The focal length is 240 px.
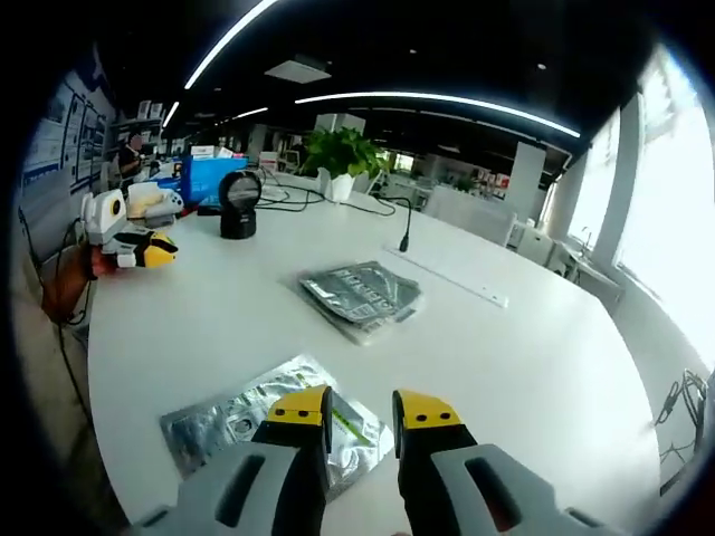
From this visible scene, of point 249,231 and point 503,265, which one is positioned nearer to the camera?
point 249,231

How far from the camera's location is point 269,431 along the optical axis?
0.065 m

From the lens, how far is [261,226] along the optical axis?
509mm

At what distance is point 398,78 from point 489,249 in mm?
3814

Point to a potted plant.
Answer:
(341, 156)

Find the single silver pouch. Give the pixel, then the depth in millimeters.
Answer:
(240, 415), 136 millimeters

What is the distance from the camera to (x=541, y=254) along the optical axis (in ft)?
7.347

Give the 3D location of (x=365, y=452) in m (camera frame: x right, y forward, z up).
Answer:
(-0.004, 0.136, -0.128)

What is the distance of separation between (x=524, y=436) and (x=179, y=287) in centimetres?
44.2

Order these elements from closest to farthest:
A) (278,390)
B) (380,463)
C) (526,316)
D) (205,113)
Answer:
1. (380,463)
2. (278,390)
3. (526,316)
4. (205,113)

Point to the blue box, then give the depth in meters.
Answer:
[207, 176], 0.574 meters

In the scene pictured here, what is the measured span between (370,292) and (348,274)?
52 millimetres

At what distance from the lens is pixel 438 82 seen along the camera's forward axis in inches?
105.66

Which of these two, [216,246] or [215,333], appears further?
[216,246]

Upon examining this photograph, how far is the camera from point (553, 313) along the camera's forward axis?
1.320 ft

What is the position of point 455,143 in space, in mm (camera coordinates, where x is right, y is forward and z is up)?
(1924, 4571, 3029)

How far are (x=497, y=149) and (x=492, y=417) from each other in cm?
576.3

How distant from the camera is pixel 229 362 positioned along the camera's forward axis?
179 mm

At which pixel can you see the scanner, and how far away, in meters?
(238, 203), 0.392 meters

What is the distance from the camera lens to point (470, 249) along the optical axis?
0.689 meters

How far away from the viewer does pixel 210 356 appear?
0.578 feet
